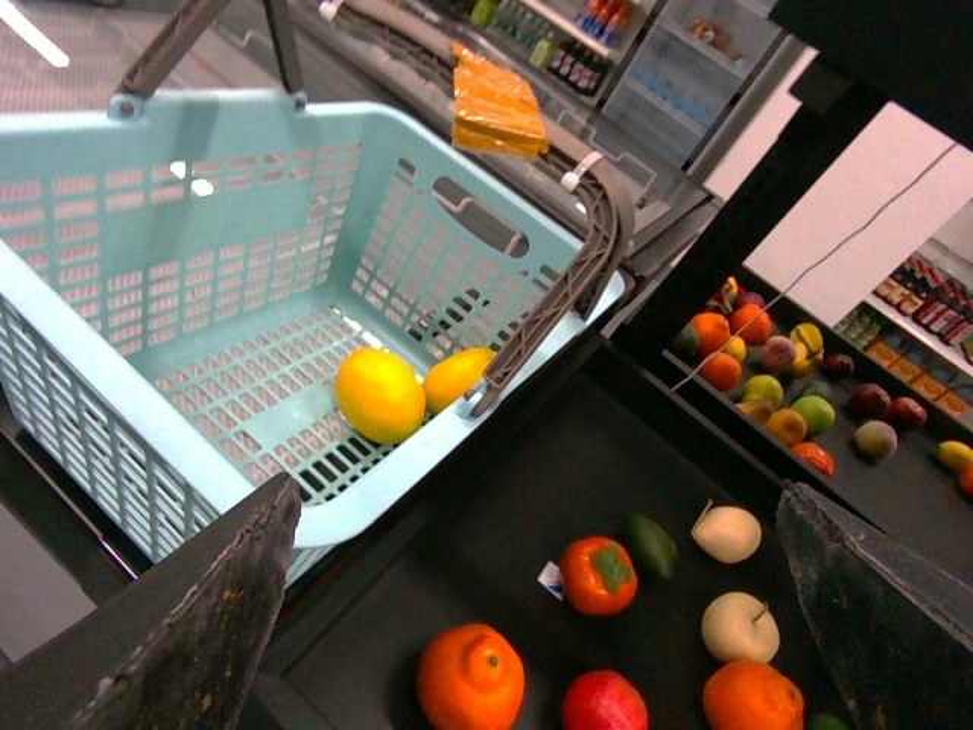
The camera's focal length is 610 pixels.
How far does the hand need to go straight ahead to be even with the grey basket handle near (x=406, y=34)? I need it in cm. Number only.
27.9
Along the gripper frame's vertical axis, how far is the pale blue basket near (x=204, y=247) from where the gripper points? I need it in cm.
7.5 down
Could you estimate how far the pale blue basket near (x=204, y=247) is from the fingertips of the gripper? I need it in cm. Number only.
42.6
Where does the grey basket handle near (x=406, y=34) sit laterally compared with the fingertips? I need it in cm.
4.9 to the left
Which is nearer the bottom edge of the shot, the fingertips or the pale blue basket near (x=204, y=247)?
the fingertips
